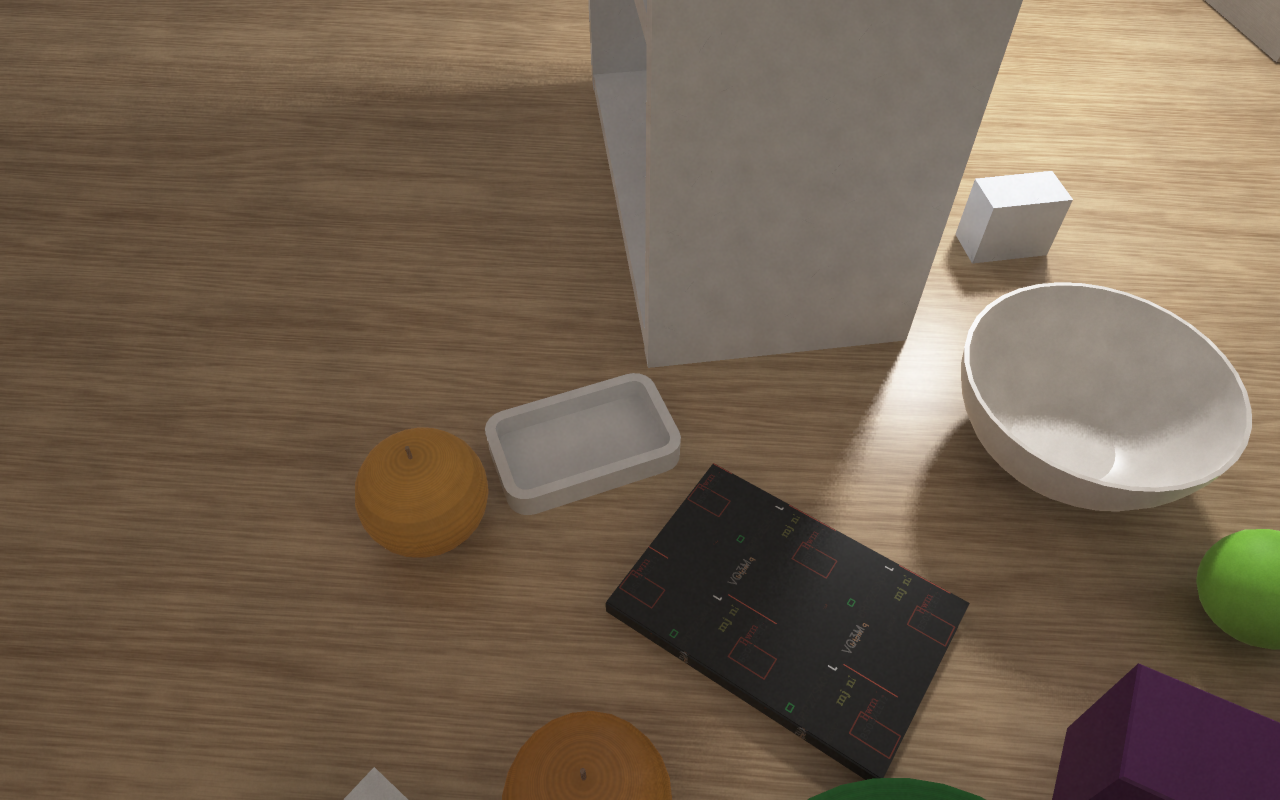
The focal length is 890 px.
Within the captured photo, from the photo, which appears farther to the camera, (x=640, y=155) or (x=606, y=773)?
(x=640, y=155)

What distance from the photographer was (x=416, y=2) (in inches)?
39.92

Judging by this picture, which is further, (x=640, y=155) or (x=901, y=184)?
(x=640, y=155)

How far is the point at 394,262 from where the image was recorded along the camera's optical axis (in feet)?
2.433

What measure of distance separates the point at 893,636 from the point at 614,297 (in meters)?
0.339

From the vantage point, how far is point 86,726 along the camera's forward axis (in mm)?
501

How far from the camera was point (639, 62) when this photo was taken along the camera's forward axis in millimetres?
885

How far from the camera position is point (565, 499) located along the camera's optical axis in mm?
589

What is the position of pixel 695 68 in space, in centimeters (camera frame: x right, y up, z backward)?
(3.0, 17.9, -48.2)

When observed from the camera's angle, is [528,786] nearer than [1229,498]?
Yes

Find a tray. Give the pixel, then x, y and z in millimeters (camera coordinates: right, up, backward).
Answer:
(582, 443), at (-40, -30, -621)

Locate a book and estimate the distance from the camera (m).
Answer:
[792, 618], 0.529 m

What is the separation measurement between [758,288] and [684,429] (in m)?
0.112

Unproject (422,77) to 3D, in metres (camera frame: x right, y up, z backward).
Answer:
(-0.224, 0.332, -0.917)

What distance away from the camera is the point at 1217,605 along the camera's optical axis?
0.514 m

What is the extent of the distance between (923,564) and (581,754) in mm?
262

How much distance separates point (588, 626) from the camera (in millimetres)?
539

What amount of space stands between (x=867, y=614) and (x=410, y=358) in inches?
14.83

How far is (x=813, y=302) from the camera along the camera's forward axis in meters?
0.639
